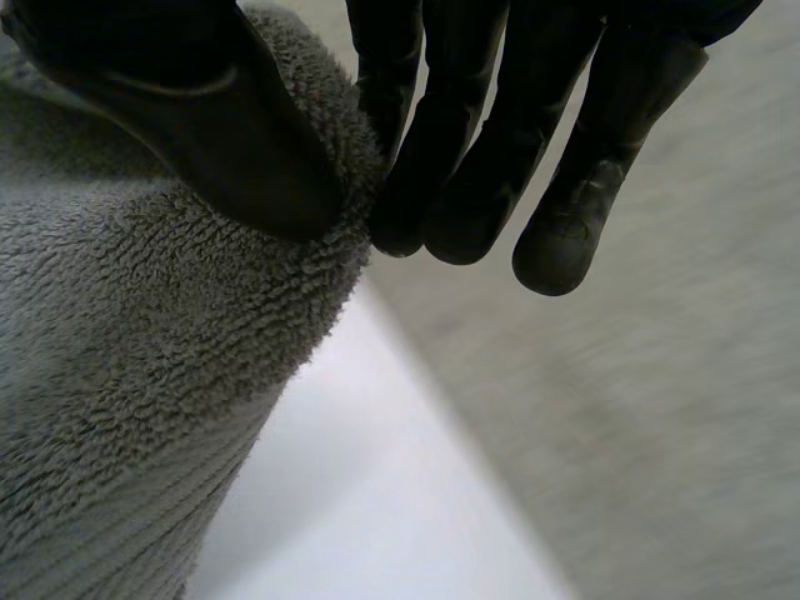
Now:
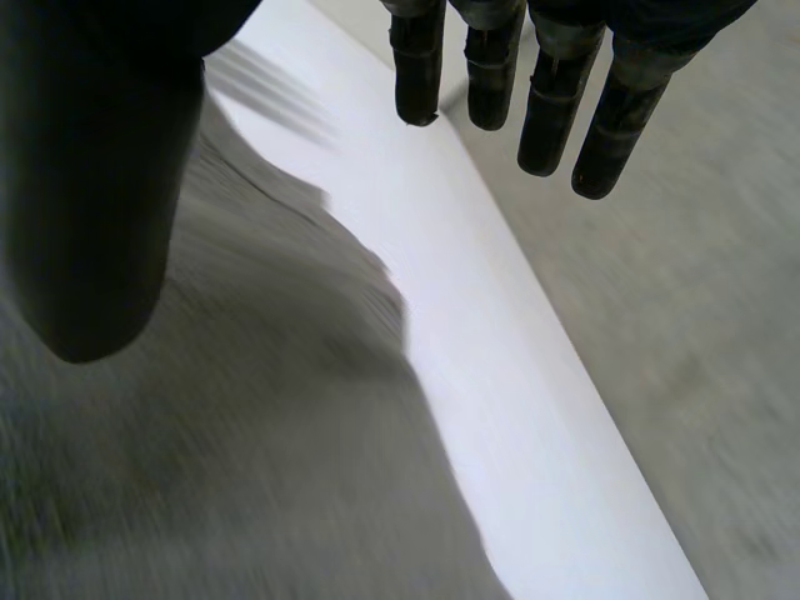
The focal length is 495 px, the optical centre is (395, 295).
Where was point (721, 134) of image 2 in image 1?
out of view
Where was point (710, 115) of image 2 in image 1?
out of view
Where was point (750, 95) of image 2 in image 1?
out of view
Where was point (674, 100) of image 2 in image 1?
out of view
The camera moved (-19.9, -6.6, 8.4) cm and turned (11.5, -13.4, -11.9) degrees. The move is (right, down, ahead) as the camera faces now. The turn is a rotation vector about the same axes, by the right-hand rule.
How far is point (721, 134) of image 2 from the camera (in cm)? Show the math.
Match in image 1: out of view, so can't triangulate
Depth ≈ 60.1 cm
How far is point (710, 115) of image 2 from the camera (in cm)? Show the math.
Match in image 1: out of view, so can't triangulate
Depth ≈ 61.3 cm
